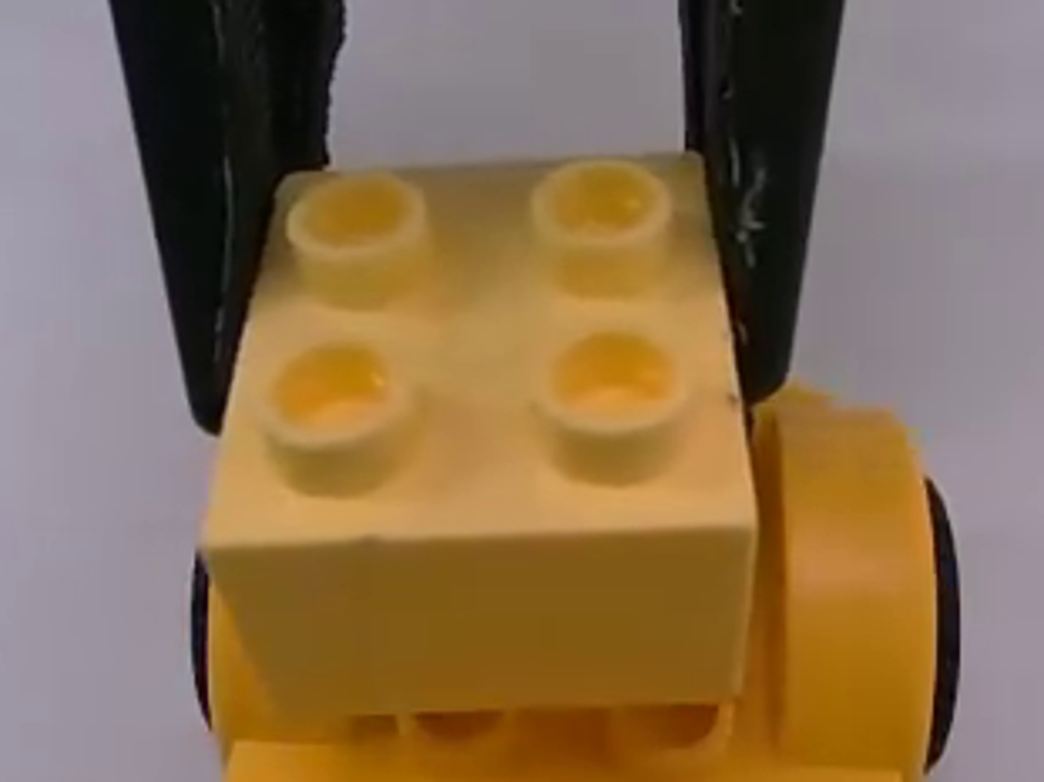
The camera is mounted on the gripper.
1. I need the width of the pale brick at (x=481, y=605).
3.4 centimetres.
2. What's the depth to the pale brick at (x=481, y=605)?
8.6 centimetres.
